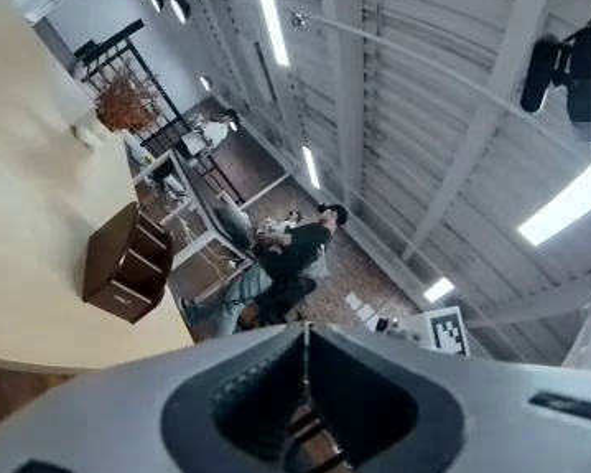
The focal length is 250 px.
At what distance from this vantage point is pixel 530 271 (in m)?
2.155

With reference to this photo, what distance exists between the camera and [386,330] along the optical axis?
0.291 m

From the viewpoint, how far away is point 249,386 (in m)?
0.078

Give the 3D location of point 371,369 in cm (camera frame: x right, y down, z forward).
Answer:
(2.3, 4.3, 7.4)

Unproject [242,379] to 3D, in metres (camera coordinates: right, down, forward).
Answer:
(-0.017, 0.046, 0.075)

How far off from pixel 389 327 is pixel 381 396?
250mm

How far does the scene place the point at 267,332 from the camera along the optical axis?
0.340 feet

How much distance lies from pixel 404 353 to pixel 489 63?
1.993 meters

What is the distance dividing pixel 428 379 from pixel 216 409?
0.060 metres

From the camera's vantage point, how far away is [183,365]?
0.072 metres

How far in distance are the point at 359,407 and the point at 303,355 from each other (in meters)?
0.035

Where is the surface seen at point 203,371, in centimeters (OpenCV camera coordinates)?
(-2.8, 4.2, 7.1)

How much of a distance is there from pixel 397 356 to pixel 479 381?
0.028 metres

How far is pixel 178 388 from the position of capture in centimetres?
6.2

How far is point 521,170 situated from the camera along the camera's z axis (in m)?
1.548

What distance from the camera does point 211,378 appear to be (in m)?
0.069

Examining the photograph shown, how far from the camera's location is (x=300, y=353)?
106 mm

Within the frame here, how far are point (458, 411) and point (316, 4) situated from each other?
8.507ft
